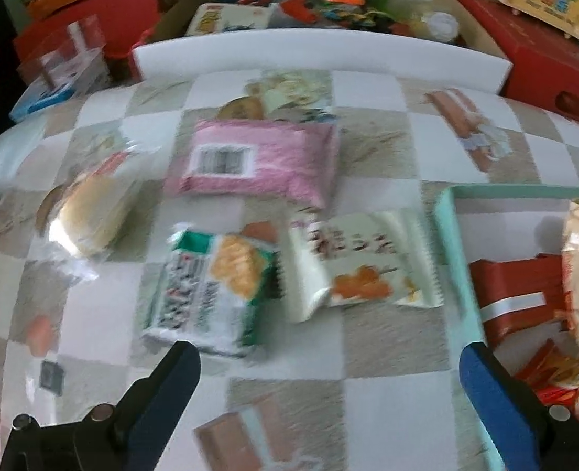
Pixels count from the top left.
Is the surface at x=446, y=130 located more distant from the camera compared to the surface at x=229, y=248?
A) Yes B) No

A

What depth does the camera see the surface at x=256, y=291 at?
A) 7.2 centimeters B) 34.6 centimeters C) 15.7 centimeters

C

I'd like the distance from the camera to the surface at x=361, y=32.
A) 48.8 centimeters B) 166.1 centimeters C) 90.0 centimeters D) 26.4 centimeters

D

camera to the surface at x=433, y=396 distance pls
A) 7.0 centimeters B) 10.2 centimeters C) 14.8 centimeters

C

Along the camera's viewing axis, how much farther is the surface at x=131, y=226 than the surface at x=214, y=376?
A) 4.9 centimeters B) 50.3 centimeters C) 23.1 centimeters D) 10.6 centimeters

A

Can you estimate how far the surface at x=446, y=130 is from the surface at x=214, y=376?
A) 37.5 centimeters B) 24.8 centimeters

B

